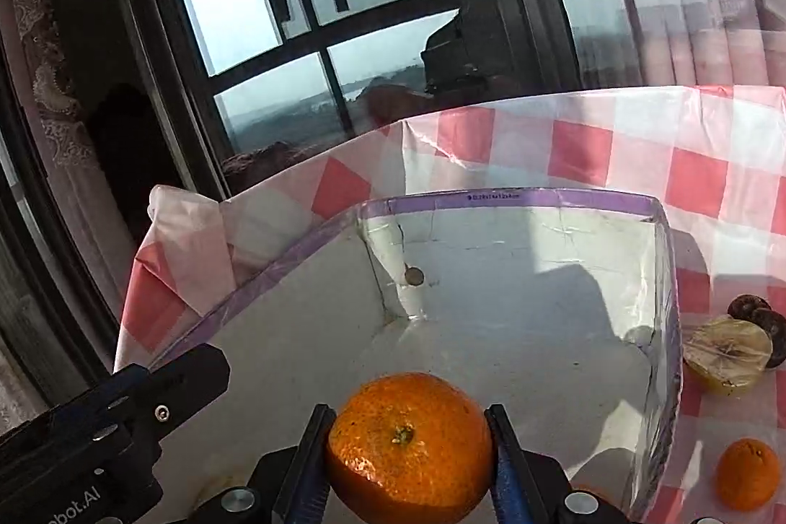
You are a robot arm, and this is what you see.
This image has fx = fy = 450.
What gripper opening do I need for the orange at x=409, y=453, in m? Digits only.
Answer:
0.040
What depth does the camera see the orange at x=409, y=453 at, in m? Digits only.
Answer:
0.094
